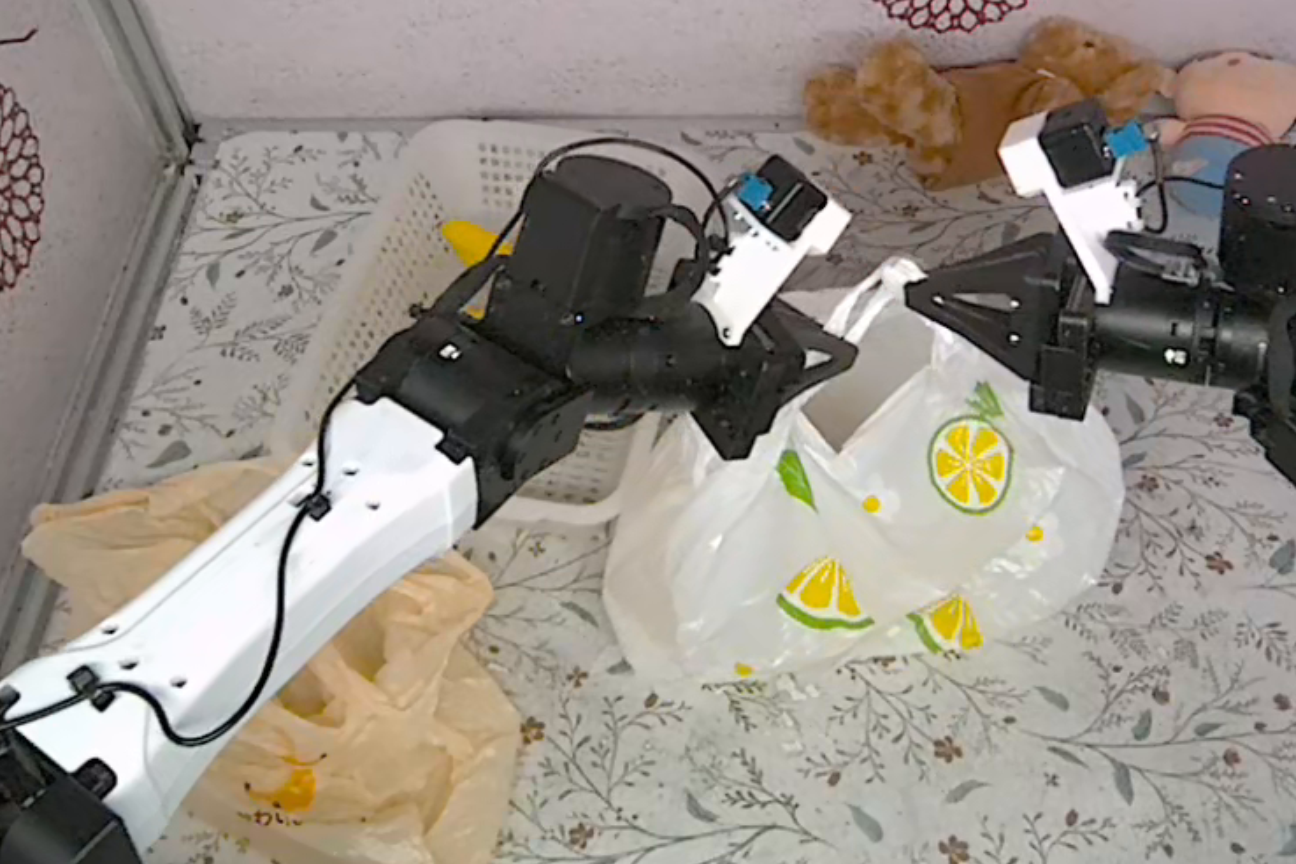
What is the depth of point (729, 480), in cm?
75.1
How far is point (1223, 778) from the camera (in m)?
0.86
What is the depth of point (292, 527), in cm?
49.3
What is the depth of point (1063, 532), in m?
0.85
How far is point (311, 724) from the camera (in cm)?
76.6
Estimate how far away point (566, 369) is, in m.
0.59
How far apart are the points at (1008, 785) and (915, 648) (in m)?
0.10
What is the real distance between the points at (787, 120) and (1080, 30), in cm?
28.5
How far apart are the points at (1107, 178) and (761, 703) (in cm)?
47.0
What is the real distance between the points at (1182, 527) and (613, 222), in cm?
59.2
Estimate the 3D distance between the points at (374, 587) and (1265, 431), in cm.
39.5
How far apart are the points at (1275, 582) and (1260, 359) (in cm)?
41.4
